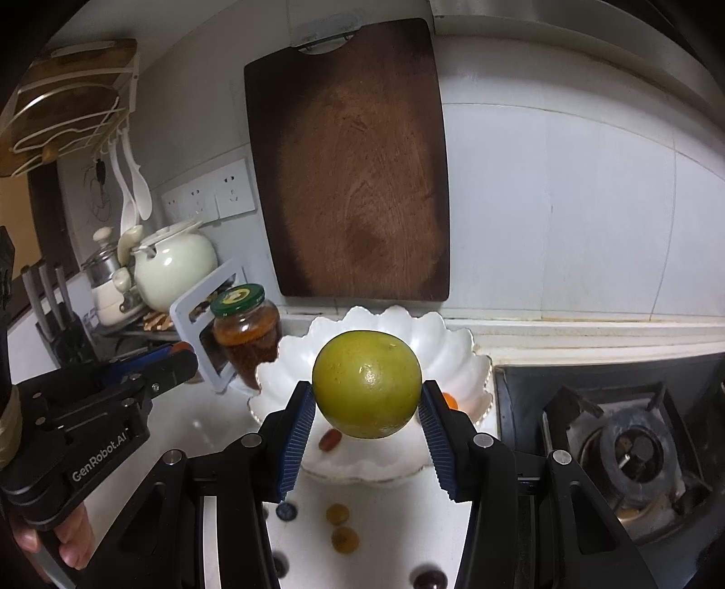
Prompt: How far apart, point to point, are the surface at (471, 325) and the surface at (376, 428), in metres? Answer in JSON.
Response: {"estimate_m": 0.347}

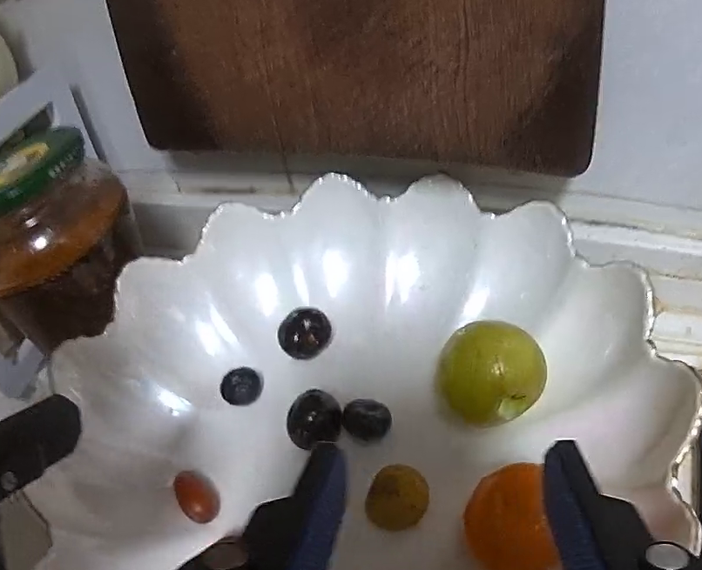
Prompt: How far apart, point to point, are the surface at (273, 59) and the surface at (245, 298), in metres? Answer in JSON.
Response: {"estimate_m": 0.131}

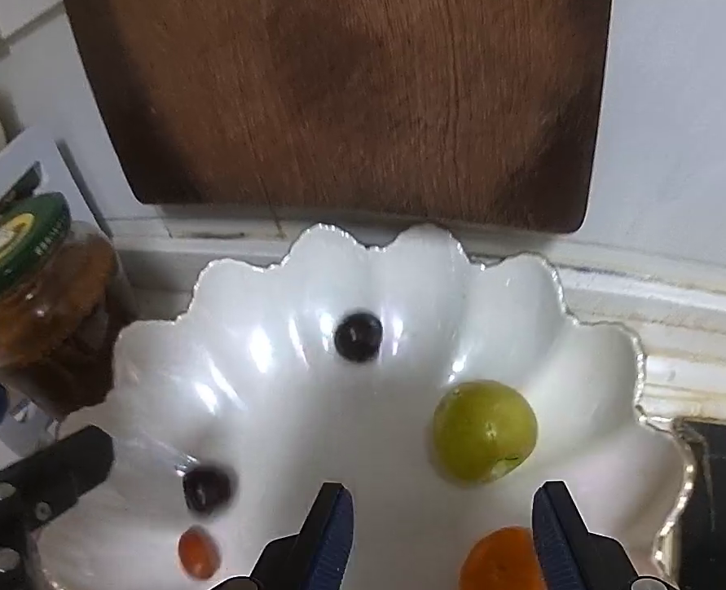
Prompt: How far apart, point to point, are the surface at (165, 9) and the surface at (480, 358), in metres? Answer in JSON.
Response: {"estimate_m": 0.244}

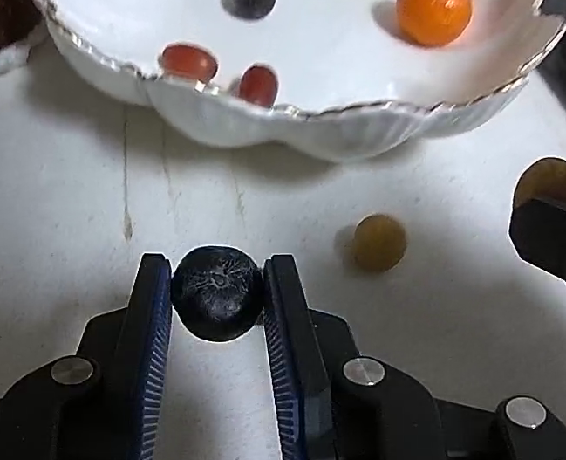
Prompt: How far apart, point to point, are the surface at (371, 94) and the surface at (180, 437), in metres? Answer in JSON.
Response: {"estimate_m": 0.187}

